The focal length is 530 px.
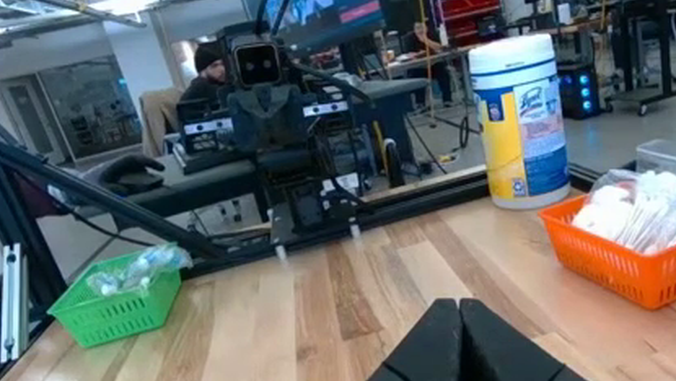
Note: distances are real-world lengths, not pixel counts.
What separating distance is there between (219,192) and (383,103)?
18.62 inches

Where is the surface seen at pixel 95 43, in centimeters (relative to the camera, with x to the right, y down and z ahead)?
(-202.3, -123.2, 487.7)

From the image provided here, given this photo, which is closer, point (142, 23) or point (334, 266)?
point (334, 266)

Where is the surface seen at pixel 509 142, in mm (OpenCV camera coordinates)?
(215, -61, 652)

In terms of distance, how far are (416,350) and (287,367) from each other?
412mm

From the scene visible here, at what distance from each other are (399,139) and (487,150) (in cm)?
89.0

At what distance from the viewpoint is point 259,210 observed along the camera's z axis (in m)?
1.21

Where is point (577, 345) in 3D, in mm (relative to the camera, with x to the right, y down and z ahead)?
(181, 118, 376)

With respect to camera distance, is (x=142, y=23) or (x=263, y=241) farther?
(x=142, y=23)

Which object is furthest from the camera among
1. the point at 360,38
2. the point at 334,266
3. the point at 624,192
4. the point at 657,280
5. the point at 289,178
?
the point at 360,38

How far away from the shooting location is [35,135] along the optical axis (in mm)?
4886

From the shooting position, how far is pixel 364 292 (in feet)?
1.86

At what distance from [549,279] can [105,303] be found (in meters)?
0.47

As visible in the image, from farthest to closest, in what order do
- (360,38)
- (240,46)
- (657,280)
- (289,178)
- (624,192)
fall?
1. (360,38)
2. (289,178)
3. (240,46)
4. (624,192)
5. (657,280)

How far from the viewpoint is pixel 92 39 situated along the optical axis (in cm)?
487.1

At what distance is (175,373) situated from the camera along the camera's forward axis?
506 millimetres

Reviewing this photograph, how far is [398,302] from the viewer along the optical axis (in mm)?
526

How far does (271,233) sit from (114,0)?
4650 millimetres

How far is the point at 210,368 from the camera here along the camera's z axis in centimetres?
49.8

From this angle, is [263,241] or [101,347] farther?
[263,241]

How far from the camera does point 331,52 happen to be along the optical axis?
129.7 centimetres

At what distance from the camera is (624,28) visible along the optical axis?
4.26 metres

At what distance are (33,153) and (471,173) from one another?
1.964 ft
